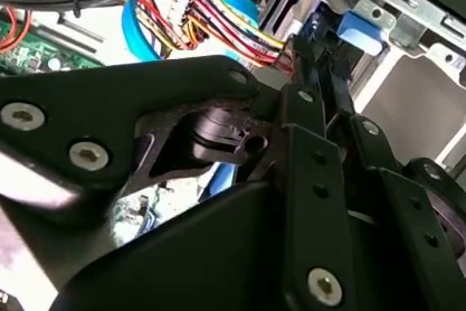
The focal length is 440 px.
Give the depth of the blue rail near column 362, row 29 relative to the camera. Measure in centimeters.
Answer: approximately 16.1 cm
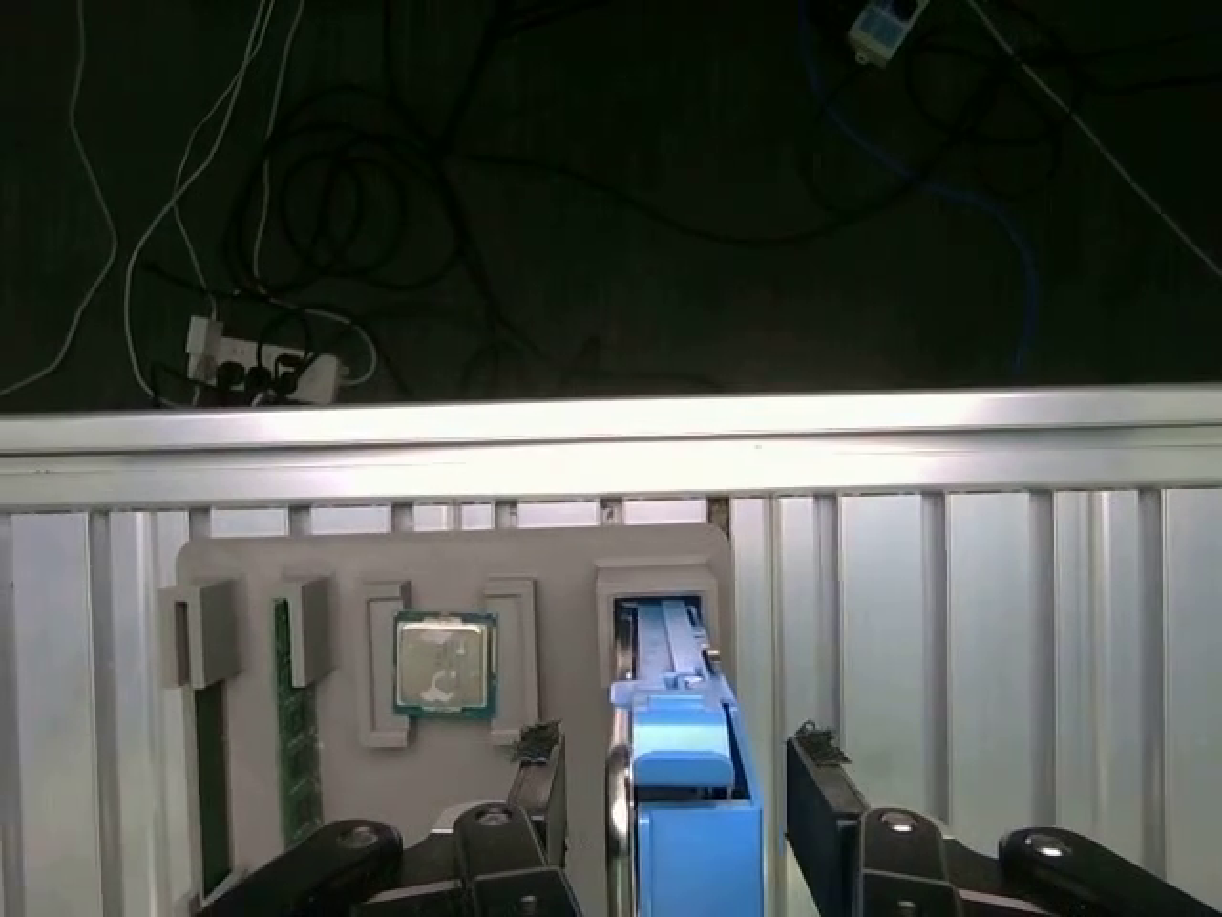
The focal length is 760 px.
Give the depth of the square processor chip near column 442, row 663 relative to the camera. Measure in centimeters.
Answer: approximately 26.5 cm
